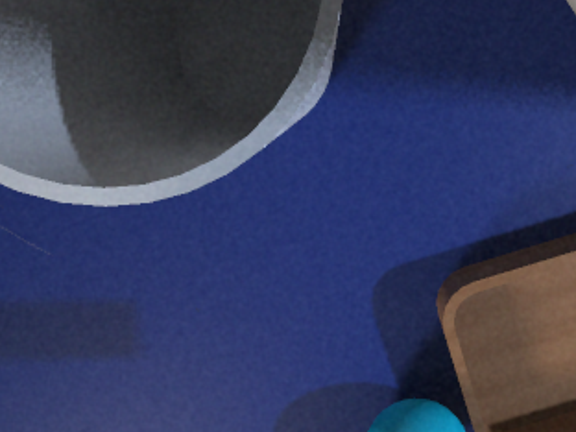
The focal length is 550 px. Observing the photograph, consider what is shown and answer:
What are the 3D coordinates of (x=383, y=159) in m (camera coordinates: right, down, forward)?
(0.035, -0.021, 0.200)

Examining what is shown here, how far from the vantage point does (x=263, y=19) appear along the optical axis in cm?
19.6

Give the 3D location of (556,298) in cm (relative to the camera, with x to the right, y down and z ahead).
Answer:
(10.3, 3.1, 19.3)

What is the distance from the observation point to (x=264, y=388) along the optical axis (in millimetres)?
221

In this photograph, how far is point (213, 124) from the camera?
0.184m

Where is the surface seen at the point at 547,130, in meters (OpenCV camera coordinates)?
(0.095, -0.032, 0.188)

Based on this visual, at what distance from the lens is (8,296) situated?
0.232 m

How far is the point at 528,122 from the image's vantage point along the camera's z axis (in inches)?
7.42

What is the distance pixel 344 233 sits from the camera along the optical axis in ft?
0.677

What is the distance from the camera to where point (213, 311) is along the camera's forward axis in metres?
0.220

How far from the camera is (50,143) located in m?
0.116

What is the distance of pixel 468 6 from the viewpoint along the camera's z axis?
0.612 feet
